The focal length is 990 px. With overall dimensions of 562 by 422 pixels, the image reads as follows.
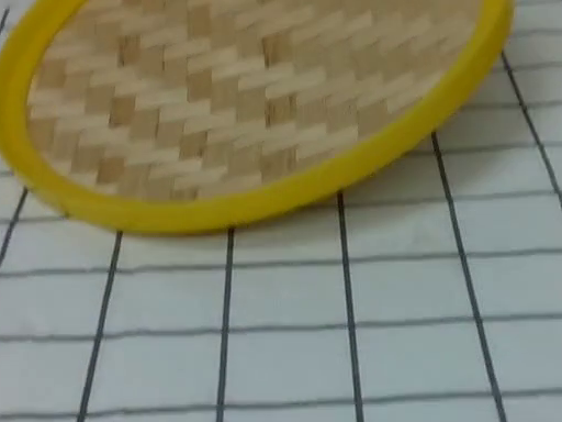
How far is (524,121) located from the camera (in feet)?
1.488

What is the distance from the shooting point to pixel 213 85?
451 mm

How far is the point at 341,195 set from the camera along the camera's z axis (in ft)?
1.351

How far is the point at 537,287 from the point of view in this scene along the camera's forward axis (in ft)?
1.185

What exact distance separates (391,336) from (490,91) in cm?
17.9

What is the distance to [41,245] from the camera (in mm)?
390

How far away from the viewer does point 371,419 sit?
12.24 inches

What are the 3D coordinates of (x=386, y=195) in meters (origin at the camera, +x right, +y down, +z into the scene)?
(0.044, -0.007, 0.411)

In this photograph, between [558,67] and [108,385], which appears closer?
[108,385]

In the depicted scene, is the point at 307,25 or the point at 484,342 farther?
the point at 307,25

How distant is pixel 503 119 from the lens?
45.6 cm

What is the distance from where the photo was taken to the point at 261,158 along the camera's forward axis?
405mm

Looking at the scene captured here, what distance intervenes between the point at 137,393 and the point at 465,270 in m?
0.131

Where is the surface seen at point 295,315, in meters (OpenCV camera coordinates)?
(0.005, 0.037, 0.352)

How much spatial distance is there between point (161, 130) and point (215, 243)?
0.072 metres

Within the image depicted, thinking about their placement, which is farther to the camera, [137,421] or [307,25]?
[307,25]

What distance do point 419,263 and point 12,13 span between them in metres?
0.306

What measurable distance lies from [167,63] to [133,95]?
2.5 cm

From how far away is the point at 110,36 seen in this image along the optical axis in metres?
0.479

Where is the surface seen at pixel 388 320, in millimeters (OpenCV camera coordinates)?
(38, 39, 348)

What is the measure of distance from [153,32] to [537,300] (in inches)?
9.02
